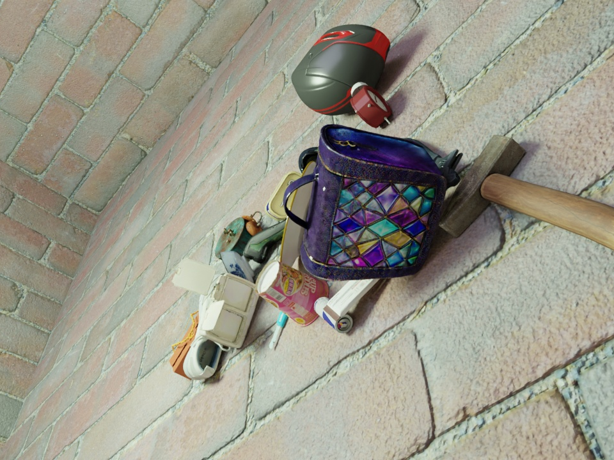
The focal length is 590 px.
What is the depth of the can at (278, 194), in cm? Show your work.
Edges: (294, 171), (273, 218)
Physical span across the line of sight: about 11.7 cm
Span in pixels = sqrt((294 - 273)^2 + (218 - 171)^2) = 51 px
Distance = focal length * physical span / span in pixels = 590 * 11.7 / 51 = 135.4 cm
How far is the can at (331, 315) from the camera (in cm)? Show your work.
Edges: (315, 301), (351, 329)
Physical span across the line of sight: about 7.7 cm
Span in pixels = sqrt((351 - 315)^2 + (329 - 301)^2) = 46 px
Distance = focal length * physical span / span in pixels = 590 * 7.7 / 46 = 98.8 cm
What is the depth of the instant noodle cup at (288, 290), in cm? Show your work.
Edges: (263, 268), (326, 297)
Physical span across the line of sight: about 12.7 cm
Span in pixels = sqrt((326 - 263)^2 + (297 - 268)^2) = 69 px
Distance = focal length * physical span / span in pixels = 590 * 12.7 / 69 = 108.6 cm
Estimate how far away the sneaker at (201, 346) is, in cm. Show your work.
Edges: (207, 296), (187, 376)
Physical span across the line of sight: about 18.1 cm
Span in pixels = sqrt((207 - 187)^2 + (376 - 296)^2) = 82 px
Distance = focal length * physical span / span in pixels = 590 * 18.1 / 82 = 130.2 cm
